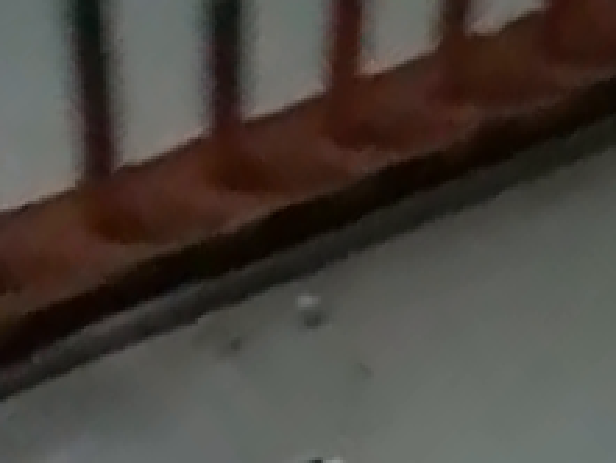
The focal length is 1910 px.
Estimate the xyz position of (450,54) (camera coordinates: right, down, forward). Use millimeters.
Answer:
(56, -69, 747)

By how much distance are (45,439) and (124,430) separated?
3.1 centimetres

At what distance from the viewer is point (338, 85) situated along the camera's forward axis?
2.434 feet

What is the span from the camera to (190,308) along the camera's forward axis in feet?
2.439

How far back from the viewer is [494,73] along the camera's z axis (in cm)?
79.0

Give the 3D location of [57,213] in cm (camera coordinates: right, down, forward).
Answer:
(-9.3, -0.7, 70.4)

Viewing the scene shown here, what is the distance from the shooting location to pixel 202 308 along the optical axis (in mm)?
743

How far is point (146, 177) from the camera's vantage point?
70.2 centimetres

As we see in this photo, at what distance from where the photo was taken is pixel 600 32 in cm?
82.1

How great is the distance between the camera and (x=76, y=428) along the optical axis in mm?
691

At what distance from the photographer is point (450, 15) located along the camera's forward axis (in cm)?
73.3

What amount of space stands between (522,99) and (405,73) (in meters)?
0.080

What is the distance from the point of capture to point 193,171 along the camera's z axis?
2.302ft

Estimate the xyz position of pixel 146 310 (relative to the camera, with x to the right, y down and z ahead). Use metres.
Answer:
(-0.062, 0.030, 0.732)
